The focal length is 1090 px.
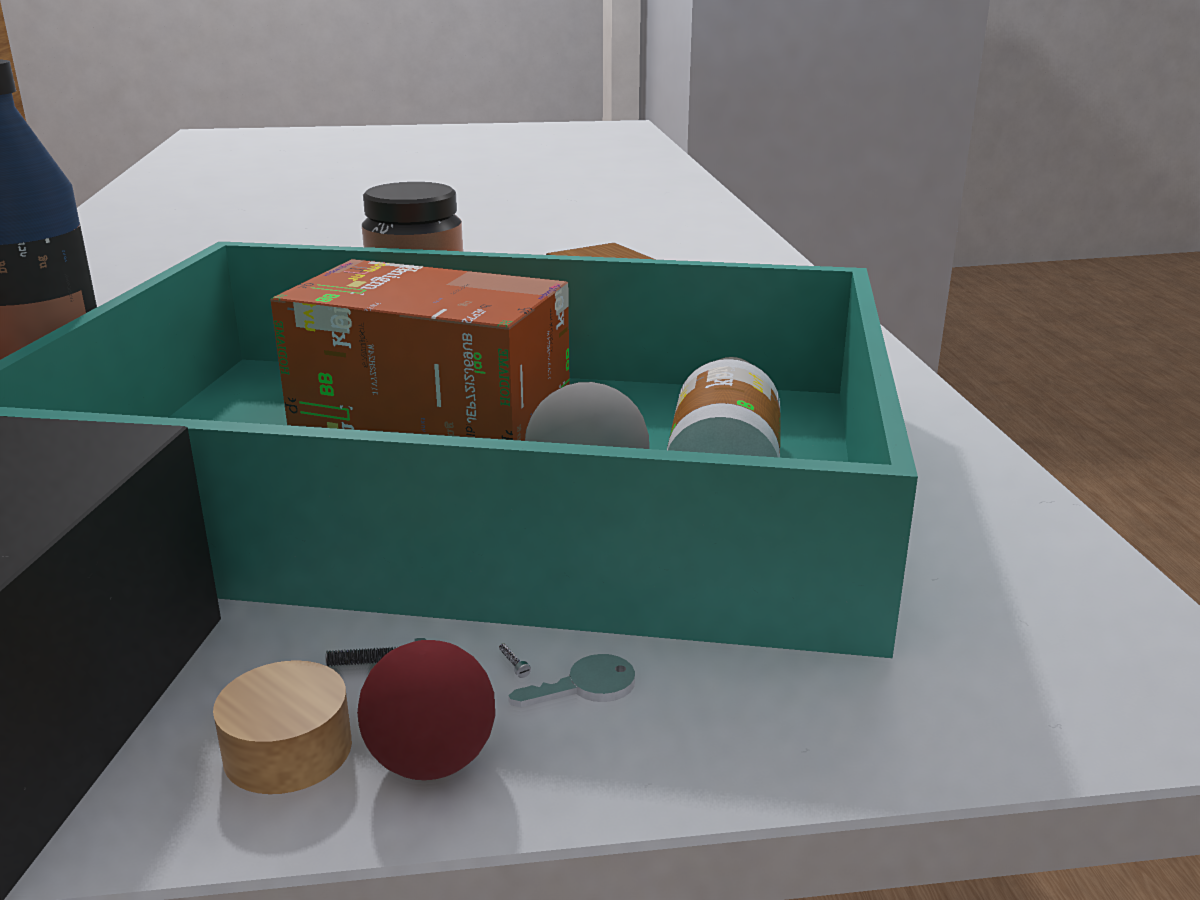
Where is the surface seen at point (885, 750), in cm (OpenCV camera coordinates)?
(9.3, 9.8, 35.8)

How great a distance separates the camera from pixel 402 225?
0.65 m

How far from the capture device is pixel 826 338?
2.023 feet

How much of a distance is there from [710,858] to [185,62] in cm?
275.8

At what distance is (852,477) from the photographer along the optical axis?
37.6cm

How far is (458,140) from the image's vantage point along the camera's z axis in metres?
1.42

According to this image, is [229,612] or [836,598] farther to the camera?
[229,612]

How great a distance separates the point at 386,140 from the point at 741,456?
1.15m

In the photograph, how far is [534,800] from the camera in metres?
0.34

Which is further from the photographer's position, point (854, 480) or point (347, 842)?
point (854, 480)

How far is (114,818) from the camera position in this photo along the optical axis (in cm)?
33.0

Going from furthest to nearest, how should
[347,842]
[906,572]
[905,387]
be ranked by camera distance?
[905,387] → [906,572] → [347,842]

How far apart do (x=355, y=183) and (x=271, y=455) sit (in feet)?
2.72

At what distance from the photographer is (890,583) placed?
391 mm

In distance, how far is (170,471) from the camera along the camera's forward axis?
1.247ft

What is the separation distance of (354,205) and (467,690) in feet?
2.74

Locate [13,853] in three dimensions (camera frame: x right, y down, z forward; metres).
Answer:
(-0.163, 0.112, 0.305)

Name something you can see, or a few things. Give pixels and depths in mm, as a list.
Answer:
- bolt (519,665): 391 mm
- key (583,682): 385 mm
